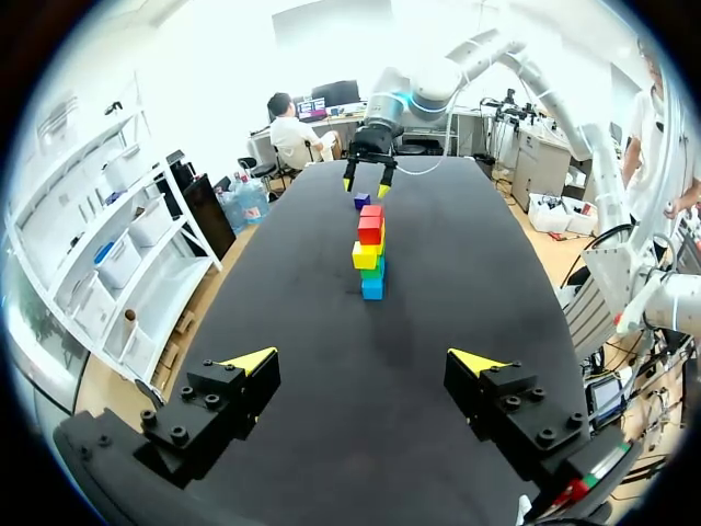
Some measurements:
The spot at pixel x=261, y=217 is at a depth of eighty-three inches.
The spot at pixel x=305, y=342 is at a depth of thirteen inches.
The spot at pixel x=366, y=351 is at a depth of twelve inches.
